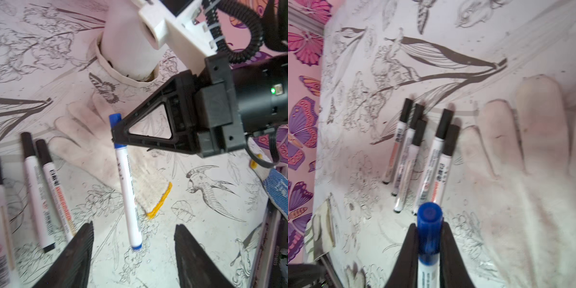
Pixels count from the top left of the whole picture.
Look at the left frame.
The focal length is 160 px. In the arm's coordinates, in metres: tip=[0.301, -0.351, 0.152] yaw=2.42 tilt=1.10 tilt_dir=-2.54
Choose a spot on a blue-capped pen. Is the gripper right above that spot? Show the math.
Blue-capped pen: pixel (127, 196)
Spot straight below the gripper: (87, 243)
Error right in the image ≈ 0.015 m
Error up in the image ≈ 0.033 m
Image right, in the arm's axes = (cos(yaw), sin(yaw)) = (cos(2.42), sin(2.42)) = (-0.751, 0.661)
Image up, in the arm's axes = (-sin(yaw), cos(yaw)) = (-0.661, -0.751)
Move = error right * image right + error up * image up = 0.015 * (-0.751, 0.661) + 0.033 * (-0.661, -0.751) = (-0.033, -0.015) m
Goal = tip + move = (0.301, -0.351) + (-0.033, -0.015) = (0.268, -0.366) m
Length of the move = sqrt((-0.033)^2 + (-0.015)^2) = 0.036 m
Lined up (within 0.02 m)? 0.036 >= 0.02, so no
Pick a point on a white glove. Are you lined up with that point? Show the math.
White glove: pixel (87, 149)
Spot straight below the gripper: (87, 243)
Error right in the image ≈ -0.020 m
Error up in the image ≈ 0.117 m
Image right, in the arm's axes = (cos(yaw), sin(yaw)) = (cos(2.42), sin(2.42)) = (-0.751, 0.661)
Image up, in the arm's axes = (-sin(yaw), cos(yaw)) = (-0.661, -0.751)
Move = error right * image right + error up * image up = -0.020 * (-0.751, 0.661) + 0.117 * (-0.661, -0.751) = (-0.062, -0.101) m
Goal = tip + move = (0.301, -0.351) + (-0.062, -0.101) = (0.239, -0.452) m
Length of the move = sqrt((-0.062)^2 + (-0.101)^2) = 0.119 m
Lined up (within 0.02 m)? 0.119 >= 0.02, so no
